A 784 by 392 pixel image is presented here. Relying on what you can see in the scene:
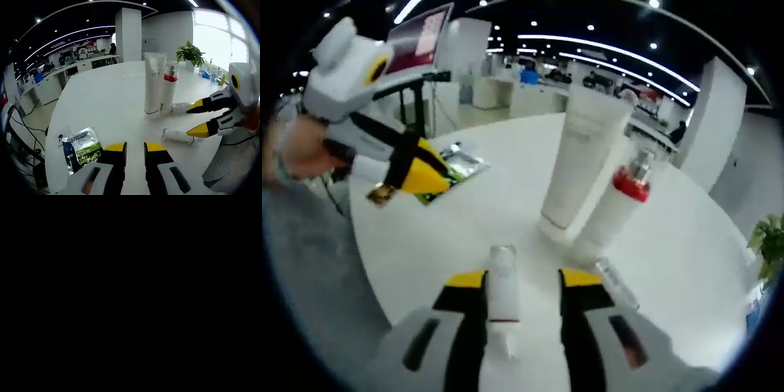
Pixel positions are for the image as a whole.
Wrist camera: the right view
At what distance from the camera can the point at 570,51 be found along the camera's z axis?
11.675 ft

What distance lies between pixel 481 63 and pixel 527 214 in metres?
4.505

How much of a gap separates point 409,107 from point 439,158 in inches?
68.38

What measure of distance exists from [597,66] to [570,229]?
213.36 inches

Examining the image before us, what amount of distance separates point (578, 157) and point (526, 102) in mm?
2854

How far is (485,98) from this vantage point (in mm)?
3033

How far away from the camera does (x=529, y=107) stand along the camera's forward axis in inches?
102.19

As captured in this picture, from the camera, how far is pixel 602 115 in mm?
123

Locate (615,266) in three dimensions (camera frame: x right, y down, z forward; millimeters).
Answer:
(131, 102, 202)

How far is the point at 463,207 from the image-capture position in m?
0.244

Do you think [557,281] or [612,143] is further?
[557,281]

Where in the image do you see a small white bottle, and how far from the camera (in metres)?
(502,290), 0.139 metres

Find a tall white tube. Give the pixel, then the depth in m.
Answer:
[585,156], 0.148 m

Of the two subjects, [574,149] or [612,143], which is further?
[574,149]

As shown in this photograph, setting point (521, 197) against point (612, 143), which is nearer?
point (612, 143)

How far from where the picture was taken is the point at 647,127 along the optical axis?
77.04 inches

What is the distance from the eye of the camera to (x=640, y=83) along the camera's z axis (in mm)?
3261

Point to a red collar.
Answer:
(631, 186)

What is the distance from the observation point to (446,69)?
113.55 inches

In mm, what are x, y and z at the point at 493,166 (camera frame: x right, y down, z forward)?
(-62, -58, 342)
